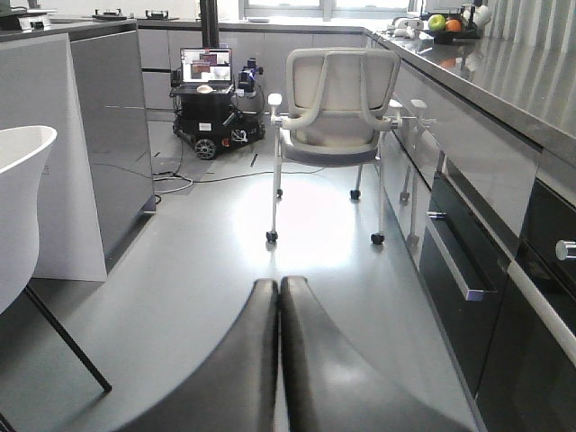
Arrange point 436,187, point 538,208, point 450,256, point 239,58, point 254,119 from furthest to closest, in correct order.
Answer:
1. point 239,58
2. point 254,119
3. point 436,187
4. point 450,256
5. point 538,208

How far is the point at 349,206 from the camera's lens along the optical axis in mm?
2402

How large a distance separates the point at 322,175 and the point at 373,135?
36.67 inches

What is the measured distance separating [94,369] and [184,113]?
2.146 meters

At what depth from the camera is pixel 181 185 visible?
265.4 centimetres

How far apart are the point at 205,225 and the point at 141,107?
626 mm

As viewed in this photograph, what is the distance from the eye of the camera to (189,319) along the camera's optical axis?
1.524 m

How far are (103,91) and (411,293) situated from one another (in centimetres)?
137.4

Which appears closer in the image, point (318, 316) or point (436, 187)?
point (318, 316)

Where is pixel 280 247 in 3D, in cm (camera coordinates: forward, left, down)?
(199.1, -1.2, 23.4)

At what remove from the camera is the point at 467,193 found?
1150 mm

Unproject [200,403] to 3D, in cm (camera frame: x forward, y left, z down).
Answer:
(6.4, 1.1, 3.0)

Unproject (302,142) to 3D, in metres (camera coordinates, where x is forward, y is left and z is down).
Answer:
(1.914, -0.108, -0.229)

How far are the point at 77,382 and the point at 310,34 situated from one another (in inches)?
124.46

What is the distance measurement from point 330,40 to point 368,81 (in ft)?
6.983

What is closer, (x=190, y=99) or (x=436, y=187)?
(x=436, y=187)

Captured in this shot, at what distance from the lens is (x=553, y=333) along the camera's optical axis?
2.309 feet

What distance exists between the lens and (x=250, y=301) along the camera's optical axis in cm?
10.2

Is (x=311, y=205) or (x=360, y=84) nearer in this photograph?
(x=360, y=84)

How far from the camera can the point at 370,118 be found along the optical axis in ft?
5.818

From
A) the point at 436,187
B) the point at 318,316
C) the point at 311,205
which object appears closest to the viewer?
the point at 318,316

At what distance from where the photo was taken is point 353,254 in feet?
6.392

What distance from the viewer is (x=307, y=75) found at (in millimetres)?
1715
